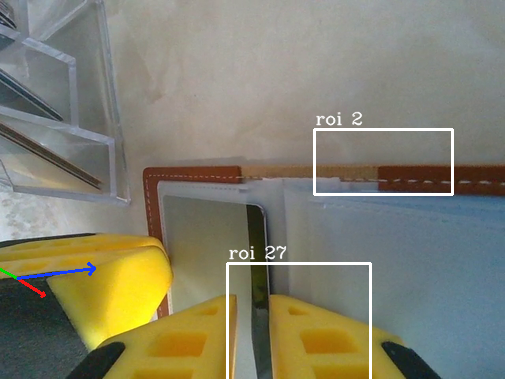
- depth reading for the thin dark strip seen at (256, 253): 9.6 cm
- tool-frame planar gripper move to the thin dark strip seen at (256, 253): right 0.1 cm, up 1.4 cm
